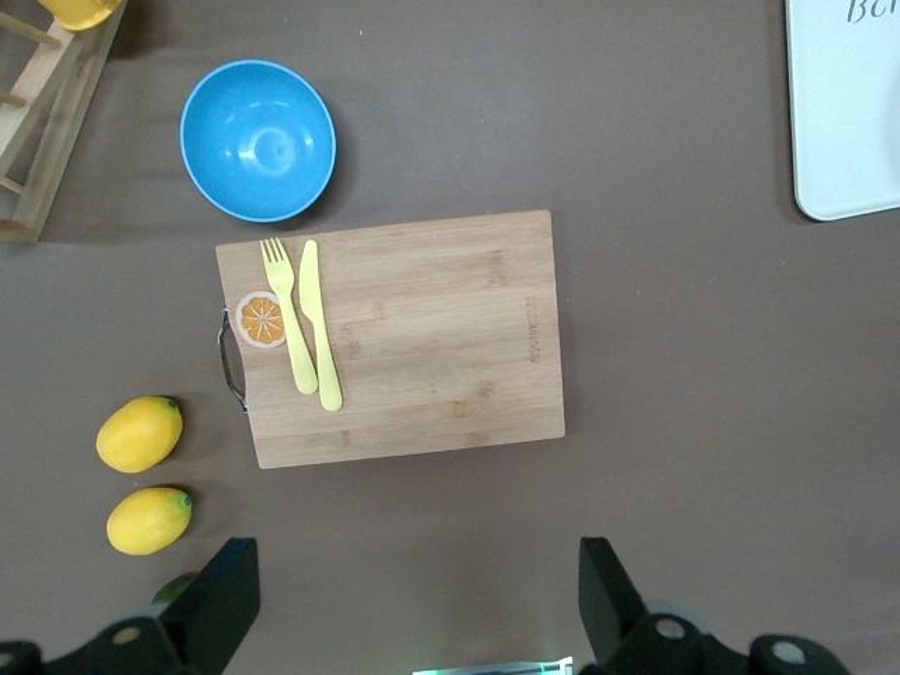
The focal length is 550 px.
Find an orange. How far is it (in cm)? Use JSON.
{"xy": [260, 324], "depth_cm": 54.1}
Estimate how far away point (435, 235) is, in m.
0.53
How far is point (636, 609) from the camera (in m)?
0.12
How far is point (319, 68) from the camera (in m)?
0.51
